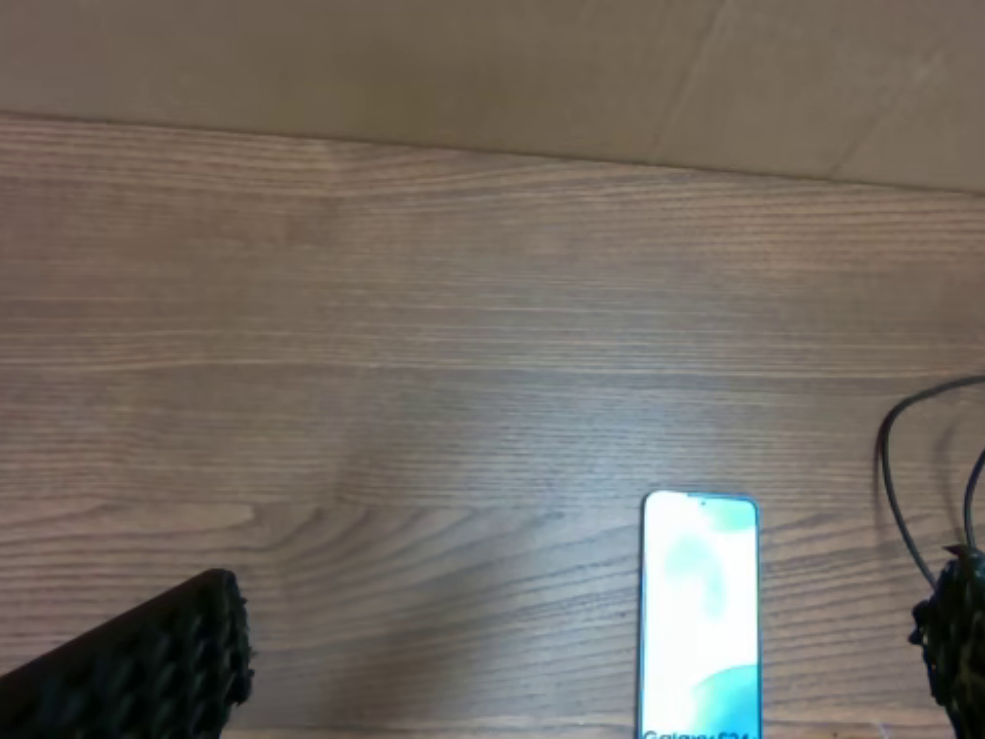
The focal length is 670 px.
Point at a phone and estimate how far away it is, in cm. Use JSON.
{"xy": [700, 645], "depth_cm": 40.7}
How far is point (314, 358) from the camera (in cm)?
42.8
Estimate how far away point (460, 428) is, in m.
0.43
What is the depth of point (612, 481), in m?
0.43
